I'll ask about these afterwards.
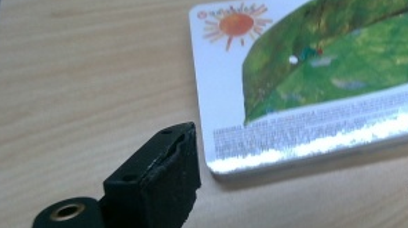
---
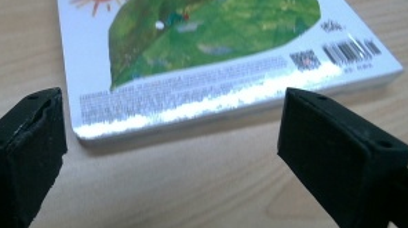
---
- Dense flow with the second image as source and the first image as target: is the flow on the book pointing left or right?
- Right.
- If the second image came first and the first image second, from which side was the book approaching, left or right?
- Left.
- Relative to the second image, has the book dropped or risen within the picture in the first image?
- Dropped.
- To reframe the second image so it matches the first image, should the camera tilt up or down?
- Up.
